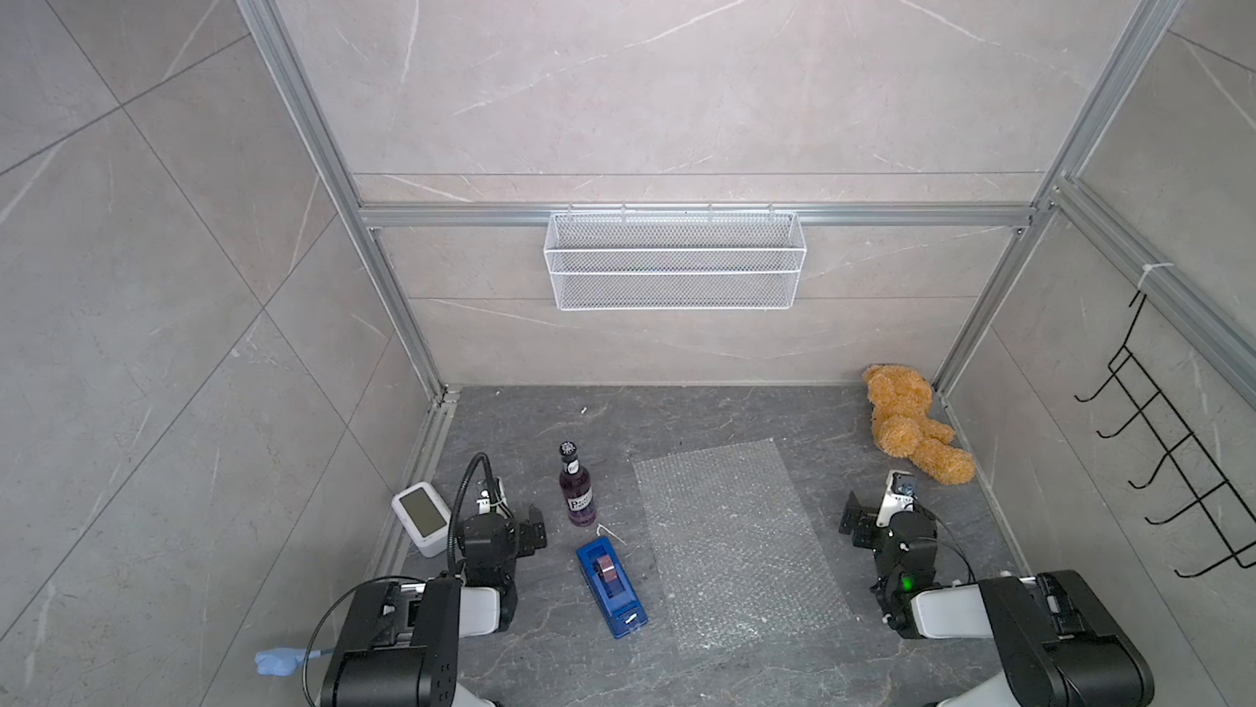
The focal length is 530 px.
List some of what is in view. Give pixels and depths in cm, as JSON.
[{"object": "brown teddy bear", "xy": [905, 431], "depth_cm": 94.9}]
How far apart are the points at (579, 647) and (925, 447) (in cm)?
74.1
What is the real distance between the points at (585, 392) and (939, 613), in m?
0.85
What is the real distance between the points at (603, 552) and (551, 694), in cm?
22.7
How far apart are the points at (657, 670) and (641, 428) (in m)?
0.51
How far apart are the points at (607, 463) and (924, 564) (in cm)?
61.6
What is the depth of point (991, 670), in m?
0.84
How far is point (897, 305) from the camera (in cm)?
110.1
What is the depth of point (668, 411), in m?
1.19
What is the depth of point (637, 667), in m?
0.84
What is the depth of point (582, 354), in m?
1.21
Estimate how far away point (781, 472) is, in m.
1.08
